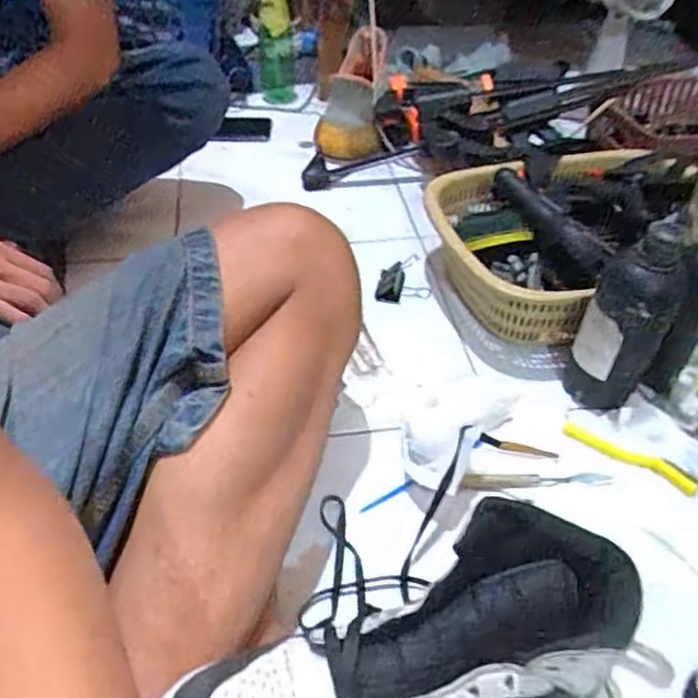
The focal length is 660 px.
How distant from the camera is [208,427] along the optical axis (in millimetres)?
397

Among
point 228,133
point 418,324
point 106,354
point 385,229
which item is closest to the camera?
point 106,354

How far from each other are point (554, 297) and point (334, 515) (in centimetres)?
27.8

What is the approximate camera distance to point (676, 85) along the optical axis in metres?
0.989

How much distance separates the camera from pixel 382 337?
2.303ft

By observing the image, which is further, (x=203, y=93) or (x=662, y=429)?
(x=203, y=93)

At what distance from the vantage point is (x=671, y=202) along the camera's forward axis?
661mm

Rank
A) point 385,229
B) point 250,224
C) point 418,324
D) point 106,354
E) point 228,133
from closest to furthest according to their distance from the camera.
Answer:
point 106,354, point 250,224, point 418,324, point 385,229, point 228,133

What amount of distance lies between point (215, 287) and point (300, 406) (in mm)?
94

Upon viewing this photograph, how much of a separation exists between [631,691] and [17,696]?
372mm

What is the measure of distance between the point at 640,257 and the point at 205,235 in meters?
0.339

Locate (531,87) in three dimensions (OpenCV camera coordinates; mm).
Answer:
(256, -366, 925)

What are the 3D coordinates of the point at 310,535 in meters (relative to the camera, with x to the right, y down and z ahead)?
(-0.030, 0.144, 0.510)

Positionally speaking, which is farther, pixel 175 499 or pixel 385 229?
pixel 385 229

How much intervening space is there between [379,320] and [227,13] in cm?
92.6

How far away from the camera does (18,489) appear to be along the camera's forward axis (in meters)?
0.263

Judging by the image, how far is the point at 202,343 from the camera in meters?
0.402

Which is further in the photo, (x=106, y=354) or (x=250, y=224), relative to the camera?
(x=250, y=224)

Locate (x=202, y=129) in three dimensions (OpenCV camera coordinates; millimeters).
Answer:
(-169, -253, 762)

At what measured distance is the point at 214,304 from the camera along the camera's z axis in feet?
1.373

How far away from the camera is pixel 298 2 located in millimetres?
1213

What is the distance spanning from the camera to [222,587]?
382 mm

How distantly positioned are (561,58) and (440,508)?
976 millimetres
